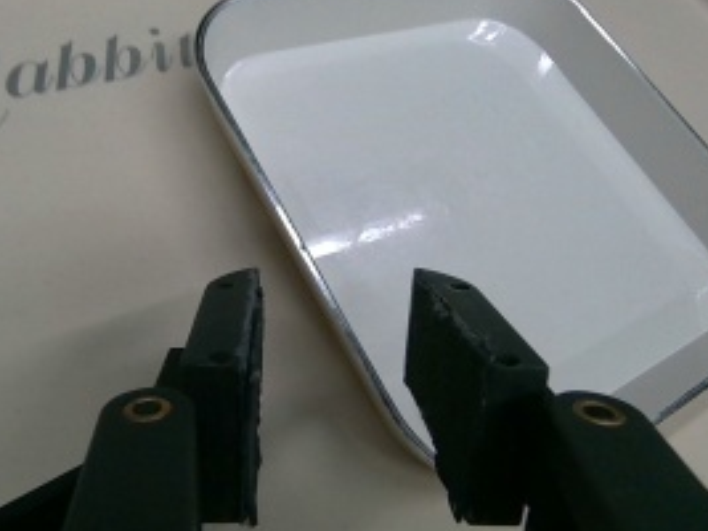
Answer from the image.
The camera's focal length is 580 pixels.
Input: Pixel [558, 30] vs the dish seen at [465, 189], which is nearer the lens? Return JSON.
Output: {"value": "dish seen at [465, 189]"}
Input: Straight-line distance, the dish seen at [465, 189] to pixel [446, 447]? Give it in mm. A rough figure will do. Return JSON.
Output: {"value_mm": 117}
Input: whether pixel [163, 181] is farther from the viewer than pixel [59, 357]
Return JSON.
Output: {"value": true}
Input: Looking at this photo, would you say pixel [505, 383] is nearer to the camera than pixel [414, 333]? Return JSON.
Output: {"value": true}
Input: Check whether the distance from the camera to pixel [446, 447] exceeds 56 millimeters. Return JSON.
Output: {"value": true}
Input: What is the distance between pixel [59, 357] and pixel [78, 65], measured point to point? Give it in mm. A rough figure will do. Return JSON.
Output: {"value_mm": 91}
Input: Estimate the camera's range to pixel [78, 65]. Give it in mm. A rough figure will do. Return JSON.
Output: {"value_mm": 163}
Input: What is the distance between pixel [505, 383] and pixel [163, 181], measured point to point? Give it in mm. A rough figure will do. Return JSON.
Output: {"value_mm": 112}
